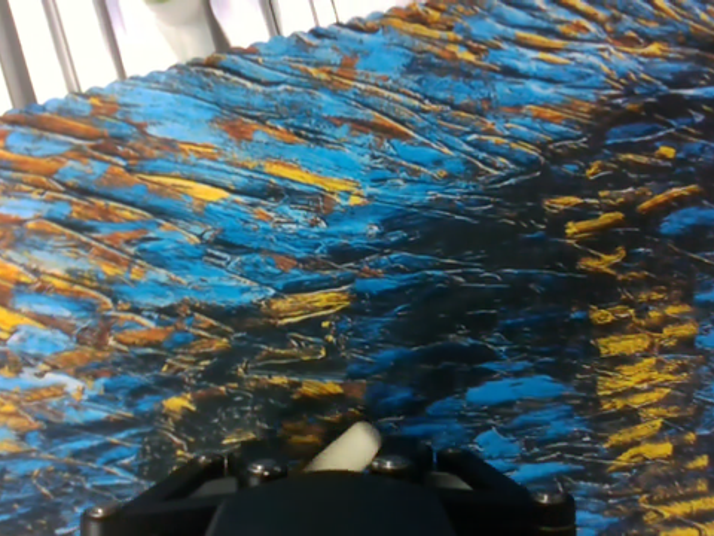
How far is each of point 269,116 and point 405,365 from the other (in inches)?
4.34

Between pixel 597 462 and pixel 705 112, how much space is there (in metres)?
0.146

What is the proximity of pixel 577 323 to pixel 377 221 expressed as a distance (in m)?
0.090

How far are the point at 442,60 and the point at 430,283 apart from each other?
0.087 m

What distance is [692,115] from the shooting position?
10.66 inches

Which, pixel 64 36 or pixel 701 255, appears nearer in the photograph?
pixel 64 36

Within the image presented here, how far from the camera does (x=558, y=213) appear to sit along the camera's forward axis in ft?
0.881

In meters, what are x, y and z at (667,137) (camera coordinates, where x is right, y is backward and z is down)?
(0.123, -0.271, -0.052)

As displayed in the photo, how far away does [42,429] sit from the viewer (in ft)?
0.835

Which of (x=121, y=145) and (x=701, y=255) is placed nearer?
(x=121, y=145)

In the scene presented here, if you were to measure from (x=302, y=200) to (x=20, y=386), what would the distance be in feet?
0.421

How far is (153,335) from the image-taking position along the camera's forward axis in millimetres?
257

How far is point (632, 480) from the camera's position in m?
0.276

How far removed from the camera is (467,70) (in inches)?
10.34

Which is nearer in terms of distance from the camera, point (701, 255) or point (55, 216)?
point (55, 216)

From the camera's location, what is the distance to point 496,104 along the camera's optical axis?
0.866ft

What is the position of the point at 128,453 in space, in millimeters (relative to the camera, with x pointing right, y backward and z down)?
(-88, -258, 71)

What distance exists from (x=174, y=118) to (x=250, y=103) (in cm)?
2.9

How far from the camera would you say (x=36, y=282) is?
25.2 cm

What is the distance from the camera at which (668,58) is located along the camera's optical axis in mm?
268

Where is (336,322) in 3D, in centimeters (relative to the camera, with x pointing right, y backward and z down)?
(-0.8, -26.3, 2.1)
